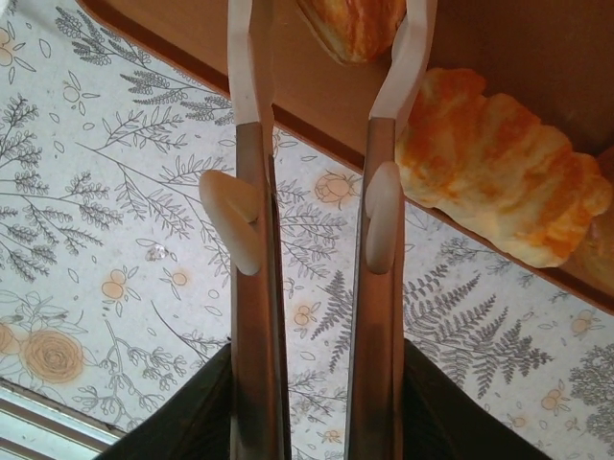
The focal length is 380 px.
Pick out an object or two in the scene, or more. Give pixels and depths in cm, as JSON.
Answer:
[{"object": "fake bread", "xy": [354, 29], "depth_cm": 14.0}]

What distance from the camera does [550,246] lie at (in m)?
0.174

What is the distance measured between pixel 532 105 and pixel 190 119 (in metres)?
0.182

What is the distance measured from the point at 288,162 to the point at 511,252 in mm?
124

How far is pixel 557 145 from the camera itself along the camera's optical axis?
16.3 centimetres

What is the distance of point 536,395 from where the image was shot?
9.86 inches

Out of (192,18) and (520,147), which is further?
(192,18)

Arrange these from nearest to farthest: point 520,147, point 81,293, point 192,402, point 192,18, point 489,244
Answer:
point 192,402 → point 520,147 → point 192,18 → point 489,244 → point 81,293

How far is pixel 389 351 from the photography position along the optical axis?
3.00 inches

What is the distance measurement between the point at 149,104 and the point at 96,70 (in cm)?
3.1

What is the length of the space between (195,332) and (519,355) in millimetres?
210

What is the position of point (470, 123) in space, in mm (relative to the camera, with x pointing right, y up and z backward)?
(69, 47, -157)

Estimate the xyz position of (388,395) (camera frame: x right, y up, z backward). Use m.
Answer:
(0.016, -0.032, -0.074)

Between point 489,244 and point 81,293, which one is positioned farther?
point 81,293

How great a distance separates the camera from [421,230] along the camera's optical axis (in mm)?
218

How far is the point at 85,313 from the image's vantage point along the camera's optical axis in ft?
0.756

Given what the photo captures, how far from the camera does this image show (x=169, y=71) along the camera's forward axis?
193mm

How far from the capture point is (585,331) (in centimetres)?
23.7
